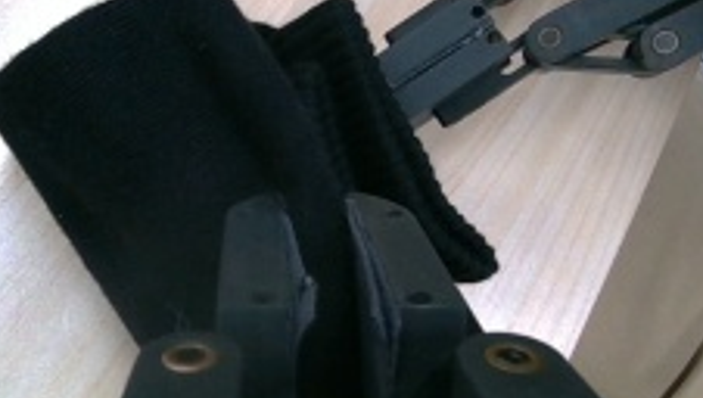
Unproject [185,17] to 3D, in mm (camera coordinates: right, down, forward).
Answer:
(-25, -27, 97)

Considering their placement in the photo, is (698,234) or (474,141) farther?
(698,234)

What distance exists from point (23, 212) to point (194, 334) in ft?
0.322

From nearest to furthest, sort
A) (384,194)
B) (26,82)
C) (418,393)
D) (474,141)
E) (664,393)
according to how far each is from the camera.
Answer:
(418,393)
(26,82)
(384,194)
(474,141)
(664,393)

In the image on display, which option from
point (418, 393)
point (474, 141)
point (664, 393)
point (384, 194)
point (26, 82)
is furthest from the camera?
point (664, 393)

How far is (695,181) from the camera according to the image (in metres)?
0.353

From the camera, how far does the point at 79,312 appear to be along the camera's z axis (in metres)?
0.150

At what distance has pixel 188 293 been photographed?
0.108m

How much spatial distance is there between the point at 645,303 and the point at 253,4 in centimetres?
24.8

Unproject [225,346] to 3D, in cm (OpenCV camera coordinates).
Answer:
(-1.3, 1.6, 7.0)

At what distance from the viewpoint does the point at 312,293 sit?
9.6cm

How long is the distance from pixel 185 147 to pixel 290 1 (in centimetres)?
10.6

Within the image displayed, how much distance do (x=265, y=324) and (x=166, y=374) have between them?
13 millimetres

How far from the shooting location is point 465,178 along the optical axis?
0.208 metres

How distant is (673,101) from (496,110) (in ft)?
0.249

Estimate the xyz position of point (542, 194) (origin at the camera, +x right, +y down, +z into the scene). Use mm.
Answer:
(58, -1, 220)

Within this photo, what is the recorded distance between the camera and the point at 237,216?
3.73 inches

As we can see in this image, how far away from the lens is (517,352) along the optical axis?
0.075 m

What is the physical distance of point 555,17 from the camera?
15.8cm

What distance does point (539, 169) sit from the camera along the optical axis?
0.221 metres

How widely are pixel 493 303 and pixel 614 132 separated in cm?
7.8

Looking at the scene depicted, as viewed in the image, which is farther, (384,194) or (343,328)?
(384,194)

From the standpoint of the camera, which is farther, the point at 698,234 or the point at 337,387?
the point at 698,234
